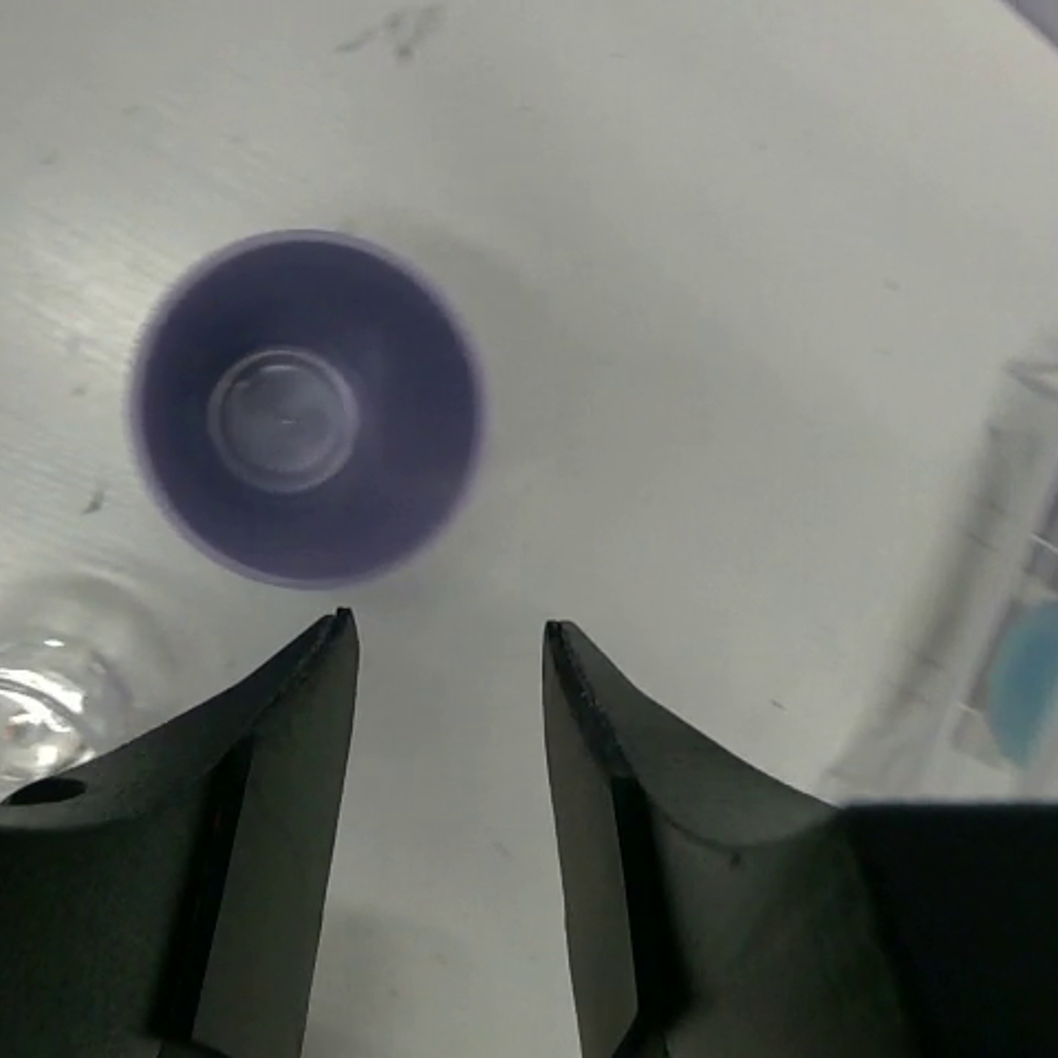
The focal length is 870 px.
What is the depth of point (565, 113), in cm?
35.3
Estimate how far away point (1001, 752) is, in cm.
45.7
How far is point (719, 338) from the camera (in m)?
0.383
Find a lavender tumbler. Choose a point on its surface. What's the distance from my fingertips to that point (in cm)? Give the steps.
Where the fingertips would meet: pixel (447, 637), depth: about 14.9 cm
Lavender tumbler: pixel (305, 386), depth: about 33.4 cm
Forward = object depth - fingertip depth = 33.4 - 14.9 = 18.5 cm
Right of the fingertips: about -6.2 cm
Down from the fingertips: about -7.5 cm
Straight-line distance = sqrt(forward^2 + right^2 + down^2) = sqrt(18.5^2 + (-6.2)^2 + (-7.5)^2) = 20.9 cm
